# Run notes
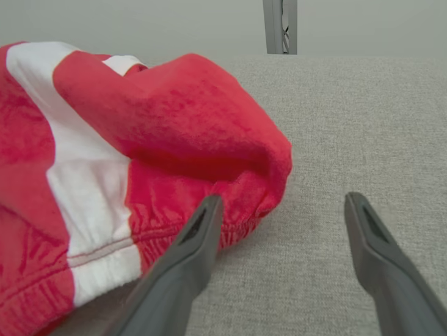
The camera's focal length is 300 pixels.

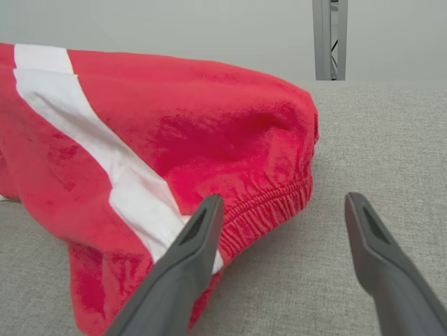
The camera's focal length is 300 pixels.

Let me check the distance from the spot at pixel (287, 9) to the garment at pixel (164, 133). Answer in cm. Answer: 53.9
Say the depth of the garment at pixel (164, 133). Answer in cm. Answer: 16.7
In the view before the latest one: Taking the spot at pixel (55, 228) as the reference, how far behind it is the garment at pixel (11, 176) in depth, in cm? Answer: 2.1
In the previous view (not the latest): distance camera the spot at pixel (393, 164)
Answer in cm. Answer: 17.6
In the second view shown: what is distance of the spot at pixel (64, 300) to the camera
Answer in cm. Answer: 18.0
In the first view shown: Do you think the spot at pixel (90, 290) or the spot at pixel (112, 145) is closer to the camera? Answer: spot at pixel (90, 290)
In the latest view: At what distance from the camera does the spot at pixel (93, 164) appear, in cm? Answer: 18.4
